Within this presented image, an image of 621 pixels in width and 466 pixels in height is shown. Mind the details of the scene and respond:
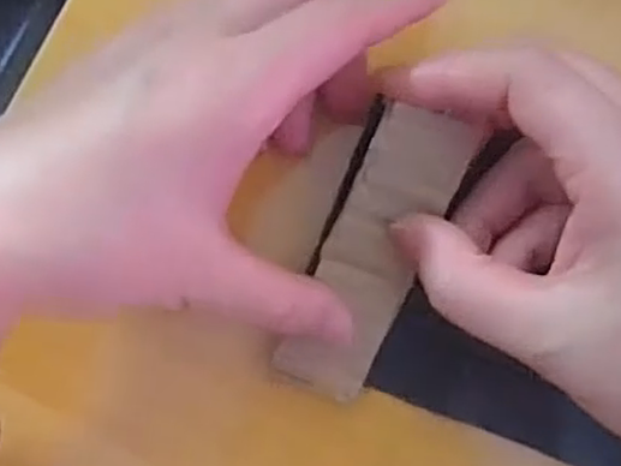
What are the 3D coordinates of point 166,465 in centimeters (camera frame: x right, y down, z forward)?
(-4.3, 7.0, 25.5)

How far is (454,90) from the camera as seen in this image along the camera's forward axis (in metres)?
0.216

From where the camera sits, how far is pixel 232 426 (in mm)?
253

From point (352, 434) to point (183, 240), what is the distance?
0.088 m

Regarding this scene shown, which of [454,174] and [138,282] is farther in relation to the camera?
[454,174]

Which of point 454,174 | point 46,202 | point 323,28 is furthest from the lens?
point 454,174

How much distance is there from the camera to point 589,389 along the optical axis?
20.7 centimetres

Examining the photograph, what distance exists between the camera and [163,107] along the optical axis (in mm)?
195

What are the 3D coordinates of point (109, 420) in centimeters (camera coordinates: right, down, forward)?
(-5.9, 5.6, 25.1)

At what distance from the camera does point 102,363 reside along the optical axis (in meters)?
0.248

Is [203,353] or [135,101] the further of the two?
[203,353]

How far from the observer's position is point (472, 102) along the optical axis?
0.214 meters

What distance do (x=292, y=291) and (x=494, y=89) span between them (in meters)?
0.073

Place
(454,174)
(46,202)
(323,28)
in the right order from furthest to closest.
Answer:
(454,174)
(323,28)
(46,202)

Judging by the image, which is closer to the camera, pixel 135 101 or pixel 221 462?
pixel 135 101

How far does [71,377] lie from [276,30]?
11.7 cm

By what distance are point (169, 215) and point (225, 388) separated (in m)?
0.075

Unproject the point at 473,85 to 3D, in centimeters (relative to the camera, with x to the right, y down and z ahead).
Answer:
(4.1, -3.7, 21.2)

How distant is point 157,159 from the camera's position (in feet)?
0.630

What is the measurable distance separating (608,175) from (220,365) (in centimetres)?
12.3

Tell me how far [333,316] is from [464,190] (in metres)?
0.053

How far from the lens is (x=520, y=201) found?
9.46 inches

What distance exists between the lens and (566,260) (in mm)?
213
